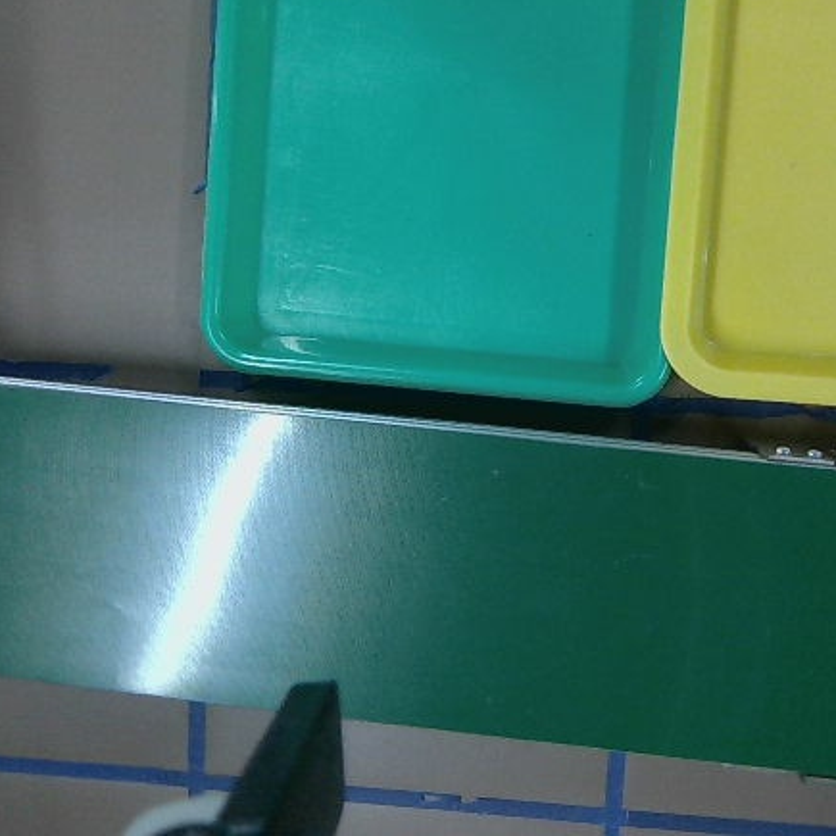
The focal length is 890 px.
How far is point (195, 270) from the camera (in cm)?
50.0
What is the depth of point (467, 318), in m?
0.491
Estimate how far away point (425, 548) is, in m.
0.431
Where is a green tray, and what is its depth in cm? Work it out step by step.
Pixel: (444, 100)
Endpoints: (212, 137), (669, 160)
Span in the image = √((669 - 212)² + (160 - 137)²) = 458 px
Actual span ≈ 24.1 cm
Distance = focal length × actual span / span in the image = 890 × 24.1 / 458 = 46.8 cm
